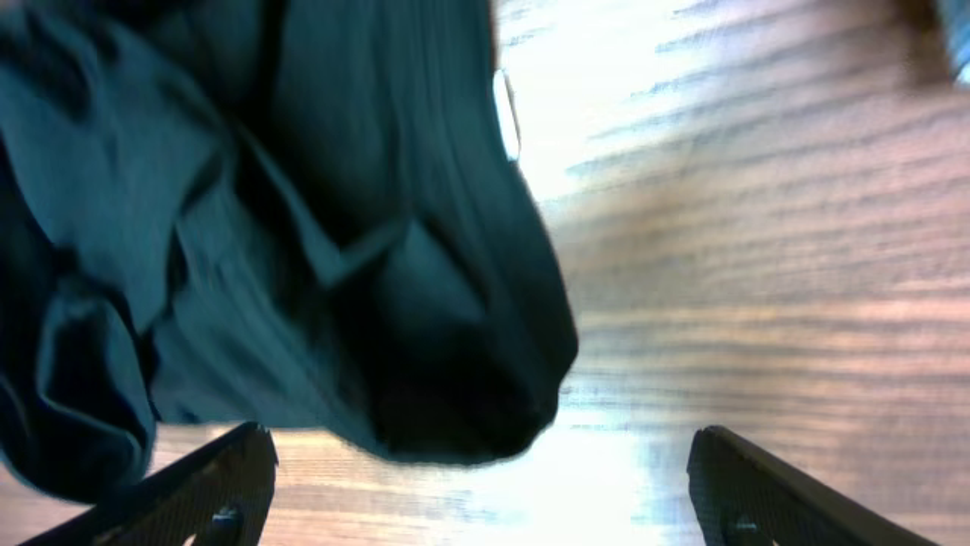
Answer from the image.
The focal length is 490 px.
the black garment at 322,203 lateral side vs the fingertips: left
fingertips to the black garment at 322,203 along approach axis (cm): 10.7
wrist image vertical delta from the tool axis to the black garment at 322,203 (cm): 1.7 up
